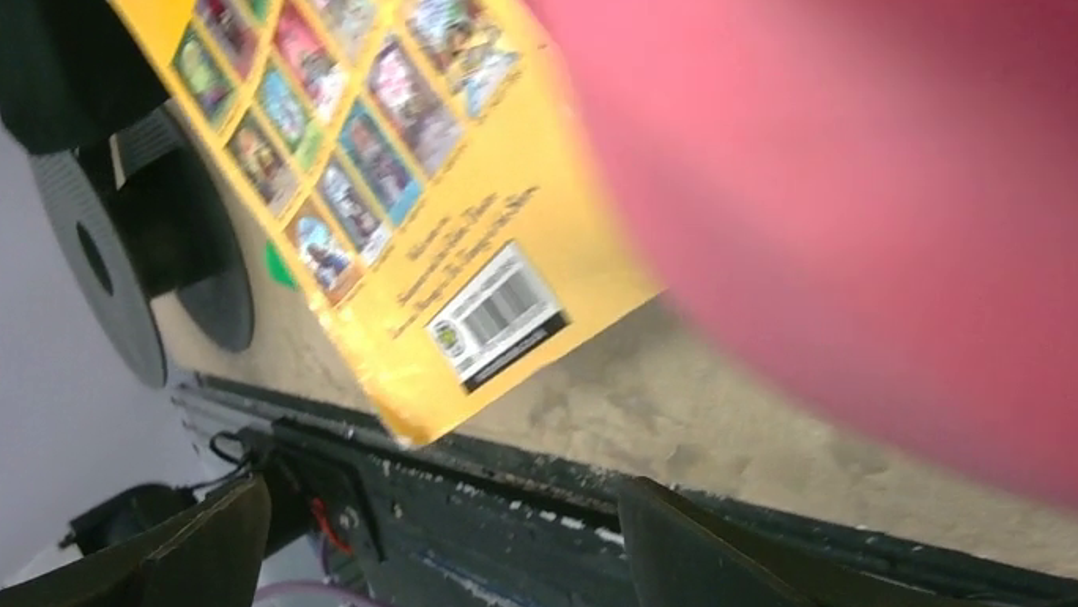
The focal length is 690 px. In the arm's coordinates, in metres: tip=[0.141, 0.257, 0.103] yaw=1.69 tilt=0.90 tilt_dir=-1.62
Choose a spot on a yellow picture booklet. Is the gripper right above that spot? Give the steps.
Yellow picture booklet: at (352, 57)
Where the gripper would land: (698, 336)
Error right in the picture: about -0.079 m
Error up in the picture: about 0.071 m
Picture right, in the arm's axes = (cos(yaw), sin(yaw)) = (cos(1.69), sin(1.69)) = (-0.119, 0.993)
Picture up, in the arm's axes = (-sin(yaw), cos(yaw)) = (-0.993, -0.119)
Move = error right * picture right + error up * picture up = -0.079 * (-0.119, 0.993) + 0.071 * (-0.993, -0.119) = (-0.061, -0.087) m
New position = tip + move = (0.141, 0.257) + (-0.061, -0.087) = (0.080, 0.170) m
Length of the move = sqrt((-0.061)^2 + (-0.087)^2) = 0.106 m
Lined up (within 0.02 m)? 0.106 >= 0.02, so no
